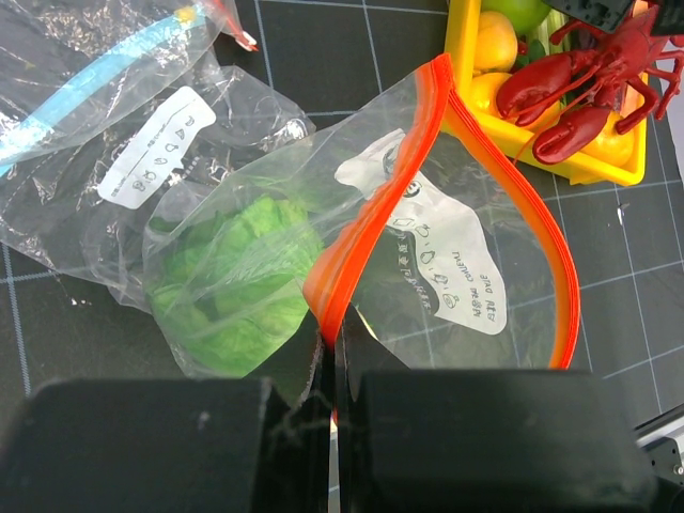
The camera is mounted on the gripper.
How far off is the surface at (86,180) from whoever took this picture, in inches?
11.5 in.
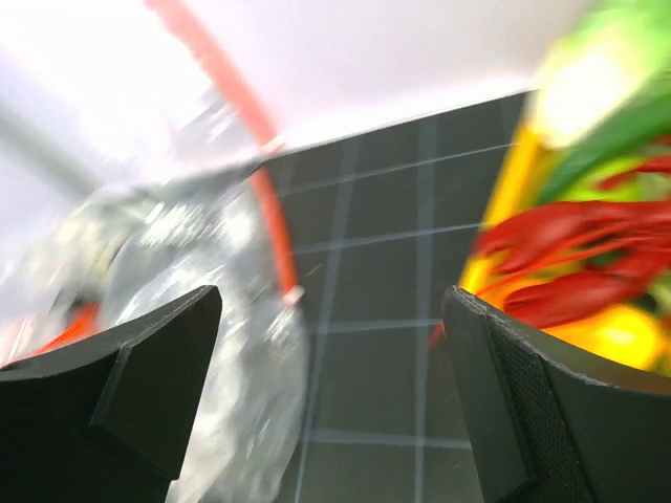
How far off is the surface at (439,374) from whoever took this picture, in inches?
14.4 in.
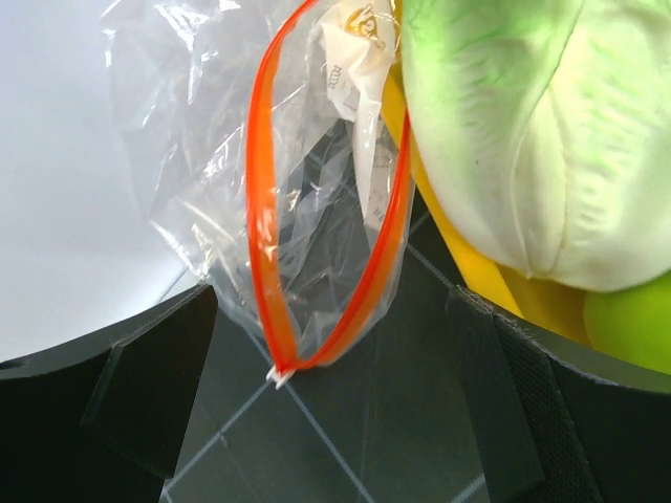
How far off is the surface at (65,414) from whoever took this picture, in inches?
2.8 in.
